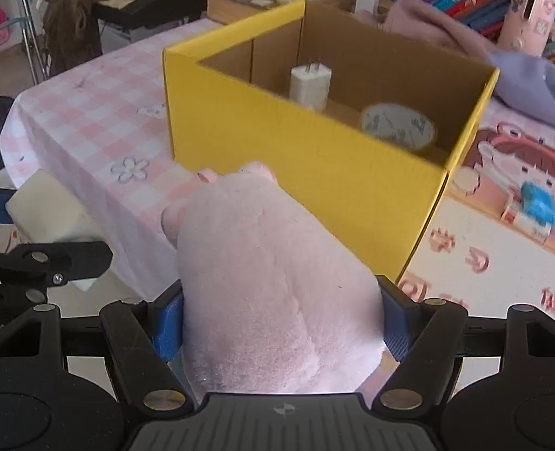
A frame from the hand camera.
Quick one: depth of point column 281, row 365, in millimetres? 100 millimetres, roughly.
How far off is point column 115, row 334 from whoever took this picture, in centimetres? About 8 centimetres.
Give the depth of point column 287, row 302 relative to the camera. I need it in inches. Looks like 4 inches.
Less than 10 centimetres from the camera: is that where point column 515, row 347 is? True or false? True
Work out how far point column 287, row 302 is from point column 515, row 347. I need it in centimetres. Approximately 6 centimetres.
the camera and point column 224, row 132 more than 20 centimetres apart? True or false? True
